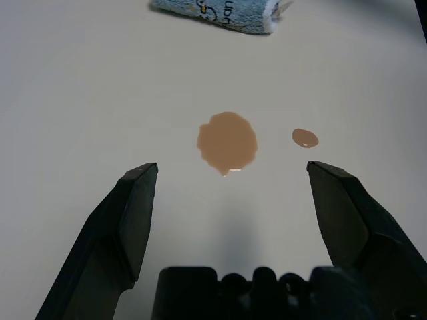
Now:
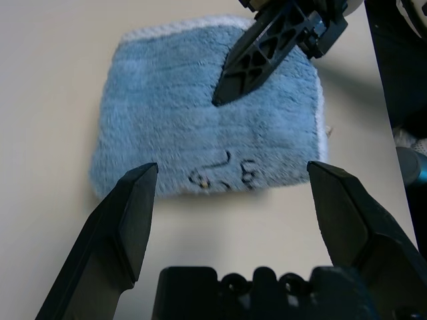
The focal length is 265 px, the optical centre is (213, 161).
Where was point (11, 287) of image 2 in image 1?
[30, 293]
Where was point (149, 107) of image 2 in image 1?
moved
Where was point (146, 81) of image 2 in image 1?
moved
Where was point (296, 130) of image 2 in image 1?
moved
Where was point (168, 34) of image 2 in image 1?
moved
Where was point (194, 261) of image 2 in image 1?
hidden
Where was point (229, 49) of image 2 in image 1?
moved
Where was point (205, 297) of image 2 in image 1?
on the gripper
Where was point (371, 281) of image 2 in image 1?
on the gripper
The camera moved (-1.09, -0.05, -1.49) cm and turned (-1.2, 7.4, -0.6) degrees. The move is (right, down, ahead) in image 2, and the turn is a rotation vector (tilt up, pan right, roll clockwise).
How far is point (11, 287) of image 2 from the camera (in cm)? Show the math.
In image 1: (30, 293)
Lens distortion: small
Without the rotation = (30, 293) rotated by (1.2, -7.4, 0.6) degrees = (-25, 298)
Disparity in x = -25 − 11 = -36 px
Pixels from centre = -25 − 213 = -238 px
Depth = (focal length × move right − pixels from centre × move ahead) ÷ disparity = (265 × (-1.09) − (-238) × (-1.49)) ÷ (-36) = (-288.85 − 354.62) ÷ (-36) = -643.47 ÷ (-36) = 17.9 cm
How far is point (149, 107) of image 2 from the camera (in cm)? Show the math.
In image 1: it moved, so can't triangulate
Estimated depth ≈ 18.1 cm
